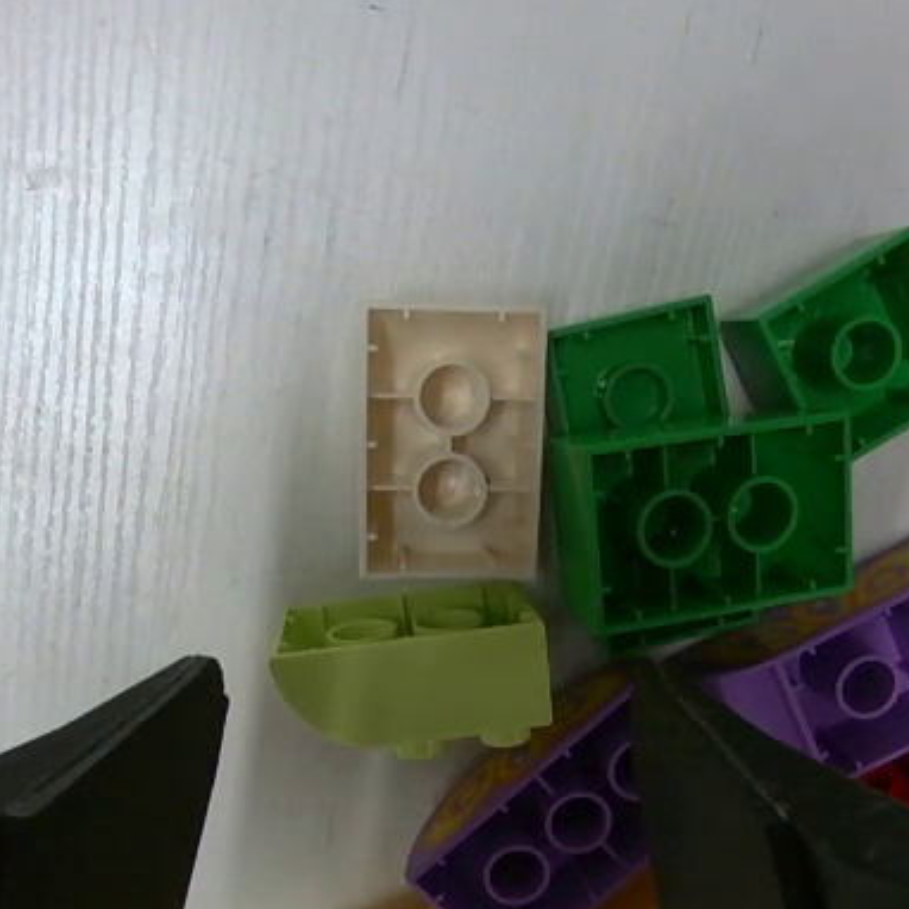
(1) Reading the photo right to left like a line of Arabic text, do you come to the dark green lego at (641, 372) before or after the photo's centre?
Solution: Before
(2) If the camera pans steadily, which direction, right or left, makes the dark green lego at (641, 372) drop out of view soonest?
Solution: Left
(3) On which side should I place a label so it stays clear of the green brick at (862, 341), left or right?
Solution: Left
(4) The arm sets a ruler down so it separates the green brick at (862, 341) from the small tan plastic brick at (455, 377). Which side of the ruler is the small tan plastic brick at (455, 377) on in the image, left or right?
Solution: Left
